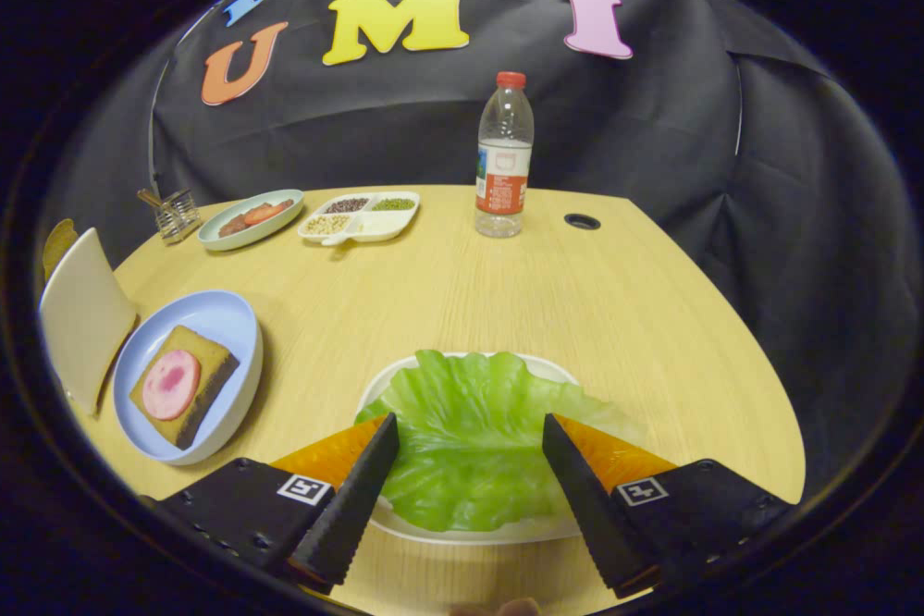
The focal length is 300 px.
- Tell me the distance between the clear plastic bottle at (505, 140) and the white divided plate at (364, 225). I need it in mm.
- 222 millimetres
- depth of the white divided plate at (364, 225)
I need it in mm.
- 374 millimetres
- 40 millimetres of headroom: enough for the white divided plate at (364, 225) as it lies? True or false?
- true
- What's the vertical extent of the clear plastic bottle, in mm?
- 213 millimetres
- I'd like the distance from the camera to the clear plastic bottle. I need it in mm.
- 288 millimetres
